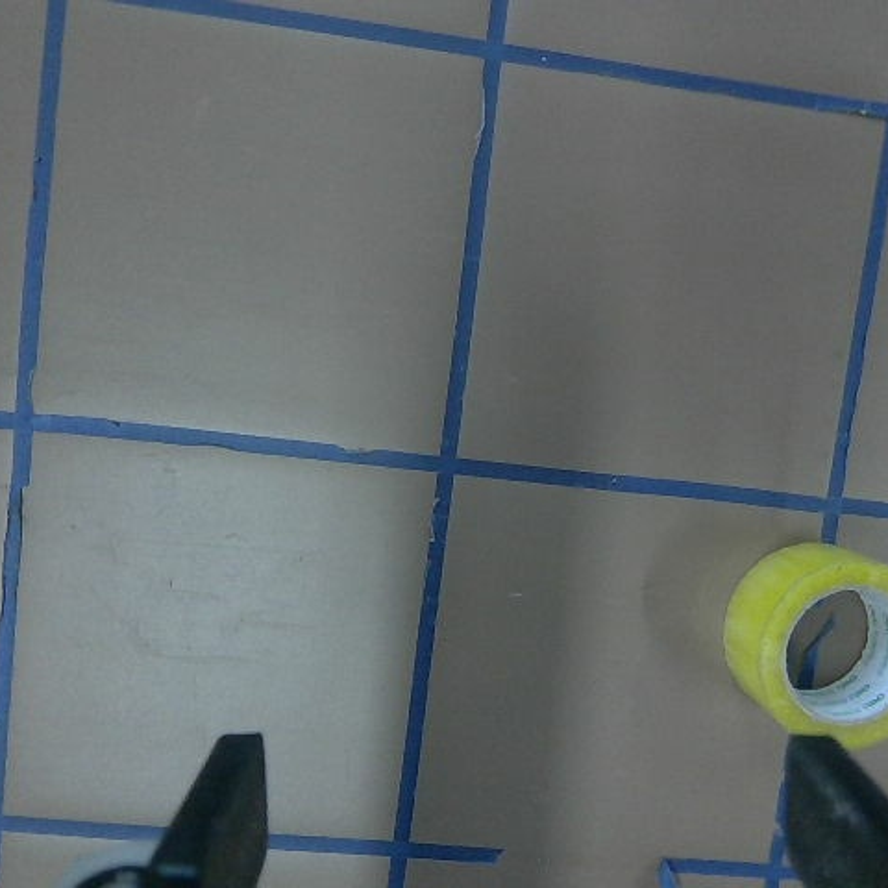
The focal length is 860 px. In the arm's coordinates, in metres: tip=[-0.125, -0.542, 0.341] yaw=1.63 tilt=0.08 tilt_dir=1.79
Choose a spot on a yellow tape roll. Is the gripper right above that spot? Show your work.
Yellow tape roll: at (885, 689)
Going straight down, the gripper lands at: (425, 490)
Offset right in the picture ~ 0.270 m
Offset up in the picture ~ -0.120 m
Picture right, in the arm's axes = (cos(yaw), sin(yaw)) = (cos(1.63), sin(1.63)) = (-0.059, 0.998)
Picture up, in the arm's axes = (-sin(yaw), cos(yaw)) = (-0.998, -0.059)
Move = offset right * picture right + offset up * picture up = 0.270 * (-0.059, 0.998) + (-0.120) * (-0.998, -0.059) = (0.104, 0.277) m
Goal = tip + move = (-0.125, -0.542) + (0.104, 0.277) = (-0.021, -0.265) m
Length of the move = sqrt(0.104**2 + 0.277**2) = 0.296 m
Lined up (within 0.02 m)? 0.296 >= 0.02, so no
